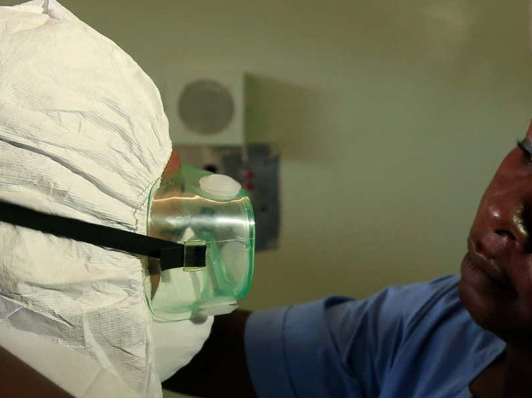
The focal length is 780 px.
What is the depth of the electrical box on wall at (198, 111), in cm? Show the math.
Edges: (165, 103), (244, 103)
True size ≈ 14.2 cm
Size in pixels = 244 - 165 = 79 px
Distance = focal length × true size / size in pixels = 780 × 14.2 / 79 = 140.2 cm
